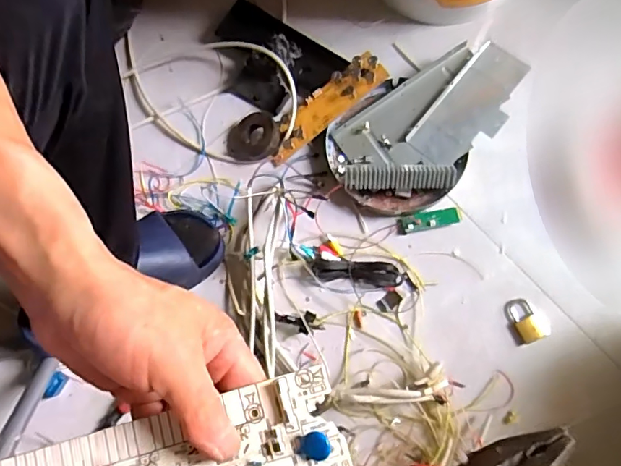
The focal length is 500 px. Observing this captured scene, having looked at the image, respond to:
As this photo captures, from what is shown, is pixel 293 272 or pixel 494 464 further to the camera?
pixel 293 272

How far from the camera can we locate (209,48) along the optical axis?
30.06 inches

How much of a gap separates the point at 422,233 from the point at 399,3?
1.162ft

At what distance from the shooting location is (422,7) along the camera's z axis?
0.761 meters

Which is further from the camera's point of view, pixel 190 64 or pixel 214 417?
pixel 190 64

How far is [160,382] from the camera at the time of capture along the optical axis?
0.236m

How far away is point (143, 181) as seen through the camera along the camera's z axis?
29.07 inches

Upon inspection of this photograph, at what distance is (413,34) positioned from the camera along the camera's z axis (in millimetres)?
786

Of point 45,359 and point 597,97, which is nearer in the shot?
point 45,359

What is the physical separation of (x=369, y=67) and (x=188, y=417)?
0.583 meters

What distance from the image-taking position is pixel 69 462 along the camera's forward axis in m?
0.269

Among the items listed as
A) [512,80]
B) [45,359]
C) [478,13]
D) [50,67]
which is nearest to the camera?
[50,67]

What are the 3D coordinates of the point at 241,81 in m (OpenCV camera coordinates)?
(-0.104, -0.230, 0.764)

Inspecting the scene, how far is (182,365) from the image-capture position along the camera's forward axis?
239mm

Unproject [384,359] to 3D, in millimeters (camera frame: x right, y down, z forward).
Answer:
(99, 170, 673)

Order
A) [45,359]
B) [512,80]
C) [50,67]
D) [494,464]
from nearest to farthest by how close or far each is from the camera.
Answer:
[494,464], [50,67], [45,359], [512,80]

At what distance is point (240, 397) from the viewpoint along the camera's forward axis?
27.1 cm

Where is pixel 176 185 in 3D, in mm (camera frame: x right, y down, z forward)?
(-196, -69, 737)

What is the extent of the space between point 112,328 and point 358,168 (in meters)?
0.519

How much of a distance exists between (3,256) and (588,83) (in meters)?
0.838

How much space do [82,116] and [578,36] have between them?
752 mm

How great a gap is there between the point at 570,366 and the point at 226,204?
516mm

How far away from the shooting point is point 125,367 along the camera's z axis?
23.4 cm
